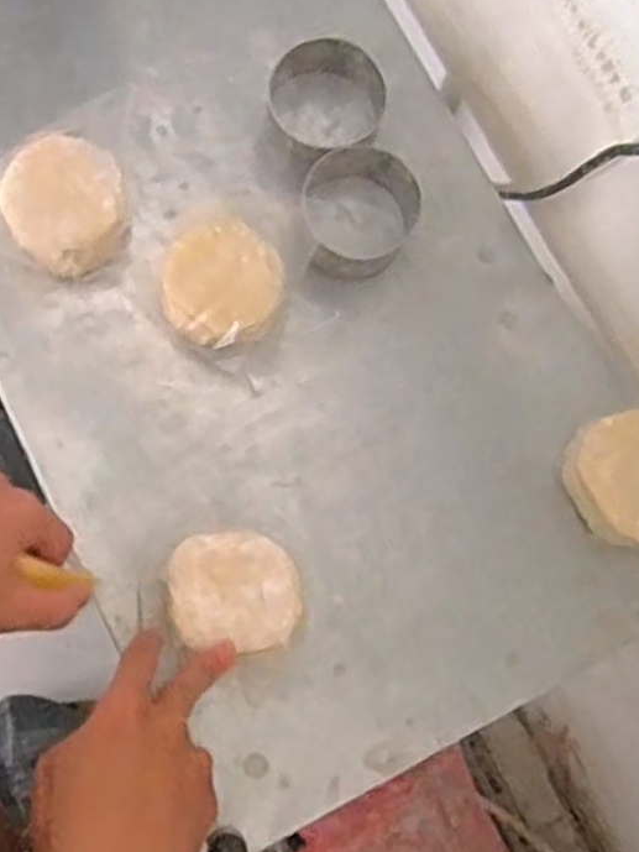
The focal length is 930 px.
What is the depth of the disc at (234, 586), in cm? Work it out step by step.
Edge pixels: (166, 593), (302, 593)
Real size across the line of sight ≈ 8.2 cm
Size in pixels = 302 - 166 = 136 px
Depth = focal length · real size / size in pixels = 930 · 8.2 / 136 = 56.1 cm
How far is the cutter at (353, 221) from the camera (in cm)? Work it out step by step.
Edge pixels: (361, 146), (360, 280)
Real size across the line of sight ≈ 9.5 cm
Size in pixels = √((361 - 360)² + (280 - 146)²) = 134 px
Depth = focal length · real size / size in pixels = 930 · 9.5 / 134 = 65.9 cm
